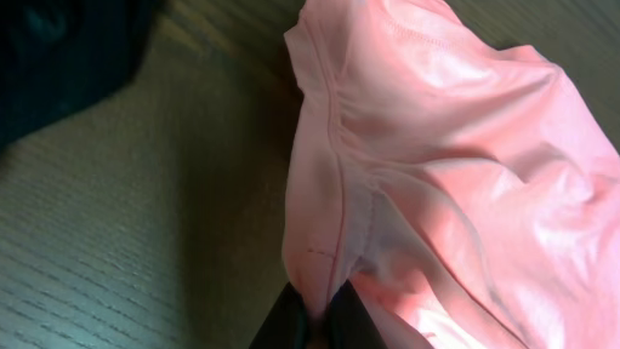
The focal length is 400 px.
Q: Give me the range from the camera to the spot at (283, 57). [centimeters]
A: 22.3 cm.
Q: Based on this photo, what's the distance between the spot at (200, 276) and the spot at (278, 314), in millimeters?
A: 130 mm.
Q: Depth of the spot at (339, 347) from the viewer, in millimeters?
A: 65 mm.
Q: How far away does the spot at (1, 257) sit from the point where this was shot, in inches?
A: 6.6 in.
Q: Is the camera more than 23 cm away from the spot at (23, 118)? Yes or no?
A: No.
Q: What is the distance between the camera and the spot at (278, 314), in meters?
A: 0.075 m.
